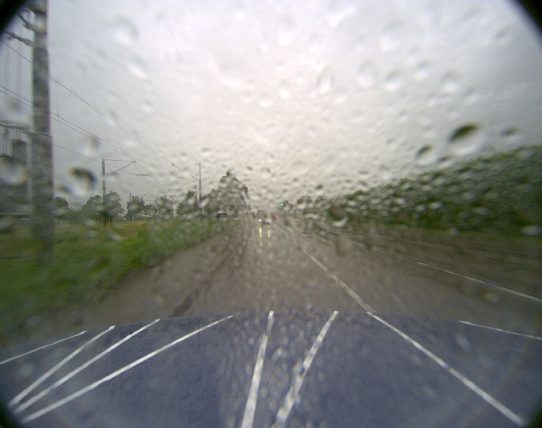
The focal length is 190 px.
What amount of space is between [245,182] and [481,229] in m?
21.7

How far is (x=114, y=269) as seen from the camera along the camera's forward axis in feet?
14.1

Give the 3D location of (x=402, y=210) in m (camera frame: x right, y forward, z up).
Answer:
(10.18, 14.92, 0.43)

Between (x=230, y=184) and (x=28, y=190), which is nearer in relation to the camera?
(x=28, y=190)

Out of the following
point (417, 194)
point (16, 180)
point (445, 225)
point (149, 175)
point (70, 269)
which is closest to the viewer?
point (16, 180)

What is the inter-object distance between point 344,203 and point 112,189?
53.5 meters

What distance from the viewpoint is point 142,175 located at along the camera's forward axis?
1963 cm

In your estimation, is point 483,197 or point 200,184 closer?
point 483,197

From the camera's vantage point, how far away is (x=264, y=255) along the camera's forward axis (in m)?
7.72

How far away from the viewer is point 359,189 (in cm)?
2298

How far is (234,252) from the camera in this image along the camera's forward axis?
8.59 metres

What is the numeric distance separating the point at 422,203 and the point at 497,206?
383cm

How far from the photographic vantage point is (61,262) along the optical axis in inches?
197

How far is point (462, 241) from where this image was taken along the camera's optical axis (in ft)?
28.2

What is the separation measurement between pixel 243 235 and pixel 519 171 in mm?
14793

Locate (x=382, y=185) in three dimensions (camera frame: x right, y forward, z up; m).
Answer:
(10.79, 18.63, 2.99)

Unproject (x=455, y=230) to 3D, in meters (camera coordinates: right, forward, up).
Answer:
(10.40, 10.80, -0.80)

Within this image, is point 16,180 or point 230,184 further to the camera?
point 230,184

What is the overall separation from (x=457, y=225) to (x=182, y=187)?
3570cm

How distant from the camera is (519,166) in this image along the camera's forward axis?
7.88 m

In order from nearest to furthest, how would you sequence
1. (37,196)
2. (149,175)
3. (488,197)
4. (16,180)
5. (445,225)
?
1. (16,180)
2. (37,196)
3. (488,197)
4. (445,225)
5. (149,175)

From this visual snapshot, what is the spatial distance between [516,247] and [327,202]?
24.6 meters

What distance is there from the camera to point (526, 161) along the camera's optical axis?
7.74 meters
